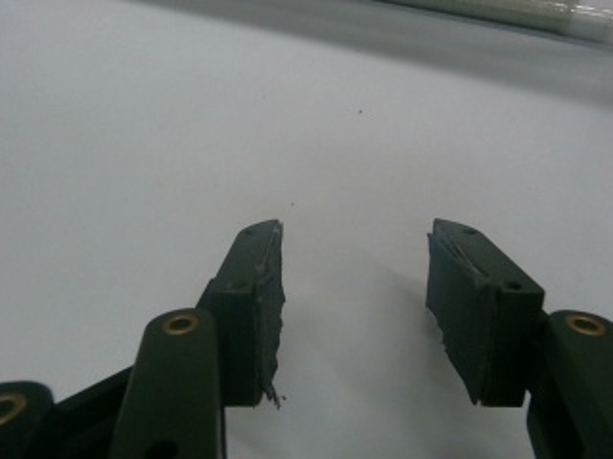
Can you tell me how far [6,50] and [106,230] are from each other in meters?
0.144

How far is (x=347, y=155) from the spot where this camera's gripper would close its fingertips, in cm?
5.1

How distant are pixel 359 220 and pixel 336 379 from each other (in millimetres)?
50

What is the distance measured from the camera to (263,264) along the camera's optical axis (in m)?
0.081

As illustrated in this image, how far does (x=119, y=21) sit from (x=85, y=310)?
166mm

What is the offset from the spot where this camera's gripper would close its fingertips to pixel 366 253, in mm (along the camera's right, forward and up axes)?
(6, 16, -1)

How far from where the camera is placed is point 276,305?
3.49 inches

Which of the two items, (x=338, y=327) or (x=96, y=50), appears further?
(x=96, y=50)

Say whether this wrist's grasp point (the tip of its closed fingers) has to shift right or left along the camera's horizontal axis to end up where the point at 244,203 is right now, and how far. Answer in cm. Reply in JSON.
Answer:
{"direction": "left", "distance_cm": 3.4}

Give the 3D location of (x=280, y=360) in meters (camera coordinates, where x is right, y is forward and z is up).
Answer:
(-0.007, 0.113, -0.035)

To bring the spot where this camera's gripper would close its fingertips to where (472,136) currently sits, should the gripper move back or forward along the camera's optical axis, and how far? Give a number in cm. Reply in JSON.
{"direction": "forward", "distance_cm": 3.7}

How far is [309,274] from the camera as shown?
0.126 m

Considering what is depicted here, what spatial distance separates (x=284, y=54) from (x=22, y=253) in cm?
13.1

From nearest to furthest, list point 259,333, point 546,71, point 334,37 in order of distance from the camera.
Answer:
point 259,333 → point 546,71 → point 334,37

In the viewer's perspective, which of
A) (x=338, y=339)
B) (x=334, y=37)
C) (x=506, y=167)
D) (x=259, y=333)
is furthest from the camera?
(x=334, y=37)

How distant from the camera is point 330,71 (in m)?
0.178

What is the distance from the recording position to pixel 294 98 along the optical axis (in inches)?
6.72

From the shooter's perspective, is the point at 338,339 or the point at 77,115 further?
the point at 77,115

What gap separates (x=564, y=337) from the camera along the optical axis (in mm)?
61

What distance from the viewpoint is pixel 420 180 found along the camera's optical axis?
0.140 metres

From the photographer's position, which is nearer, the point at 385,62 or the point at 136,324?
the point at 136,324

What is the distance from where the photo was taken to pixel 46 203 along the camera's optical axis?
0.508 ft

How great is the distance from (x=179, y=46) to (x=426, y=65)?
116mm

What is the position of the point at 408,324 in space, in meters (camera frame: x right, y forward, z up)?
(0.028, 0.114, -0.026)

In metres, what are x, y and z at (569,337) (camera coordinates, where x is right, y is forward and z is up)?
(0.039, 0.061, -0.016)

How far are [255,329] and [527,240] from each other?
0.304 feet

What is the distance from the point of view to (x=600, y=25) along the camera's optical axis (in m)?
0.162
